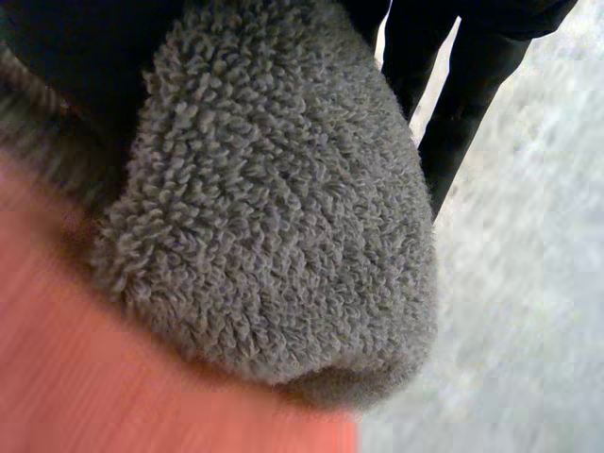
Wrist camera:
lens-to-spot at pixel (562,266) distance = 49.5 centimeters
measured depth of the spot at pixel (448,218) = 51.1 centimeters
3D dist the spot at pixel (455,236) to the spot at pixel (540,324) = 15.5 centimeters
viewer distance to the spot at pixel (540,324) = 48.1 centimeters
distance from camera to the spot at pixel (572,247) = 49.9 centimeters
